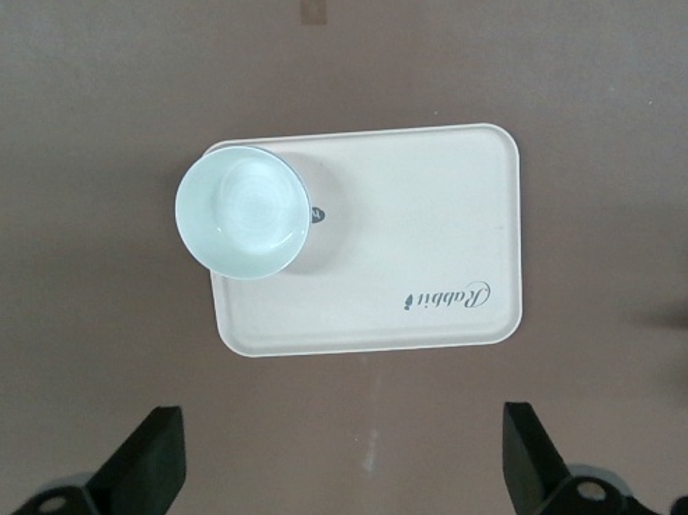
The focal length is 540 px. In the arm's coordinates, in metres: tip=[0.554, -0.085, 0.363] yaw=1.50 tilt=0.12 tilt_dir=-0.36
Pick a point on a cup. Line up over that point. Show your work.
Cup: pixel (244, 212)
Spot straight below the gripper: (383, 196)
Gap right in the image ~ -0.134 m
Gap up in the image ~ -0.011 m
Image right, in the arm's axes = (cos(yaw), sin(yaw)) = (cos(1.50), sin(1.50)) = (0.071, 0.997)
Image up, in the arm's axes = (-sin(yaw), cos(yaw)) = (-0.997, 0.071)
Move = gap right * image right + gap up * image up = -0.134 * (0.071, 0.997) + (-0.011) * (-0.997, 0.071) = (0.001, -0.134) m
Goal = tip + move = (0.554, -0.085) + (0.001, -0.134) = (0.555, -0.219) m
Length of the move = sqrt(0.001**2 + (-0.134)**2) = 0.134 m
Lined up before moving (within 0.02 m)? 0.134 >= 0.02, so no
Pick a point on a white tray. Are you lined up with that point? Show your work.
White tray: pixel (411, 260)
Spot straight below the gripper: (383, 196)
Gap right in the image ~ 0.027 m
Gap up in the image ~ -0.066 m
Image right, in the arm's axes = (cos(yaw), sin(yaw)) = (cos(1.50), sin(1.50)) = (0.071, 0.997)
Image up, in the arm's axes = (-sin(yaw), cos(yaw)) = (-0.997, 0.071)
Move = gap right * image right + gap up * image up = 0.027 * (0.071, 0.997) + (-0.066) * (-0.997, 0.071) = (0.068, 0.022) m
Goal = tip + move = (0.554, -0.085) + (0.068, 0.022) = (0.622, -0.063) m
Length of the move = sqrt(0.068**2 + 0.022**2) = 0.071 m
Lined up (within 0.02 m)? 0.071 >= 0.02, so no
